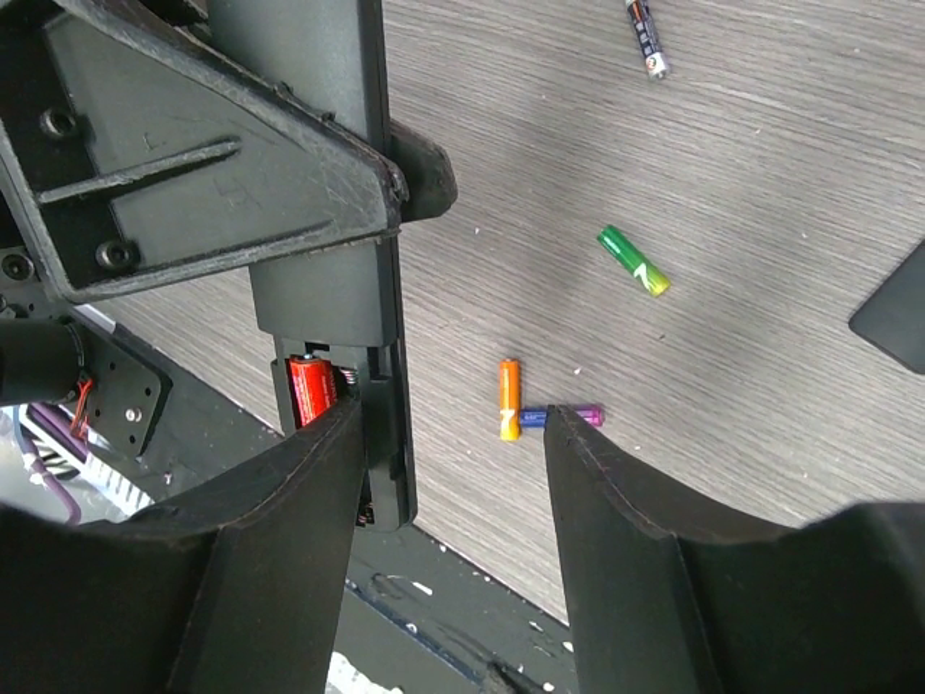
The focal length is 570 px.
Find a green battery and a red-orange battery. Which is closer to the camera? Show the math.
Green battery: pixel (612, 239), depth ~ 27.8 cm
Red-orange battery: pixel (310, 375), depth ~ 13.8 cm
Compare the depths: 13.8 < 27.8
Answer: red-orange battery
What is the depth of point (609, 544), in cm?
8.5
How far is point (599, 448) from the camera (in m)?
0.108
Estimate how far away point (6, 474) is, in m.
0.476
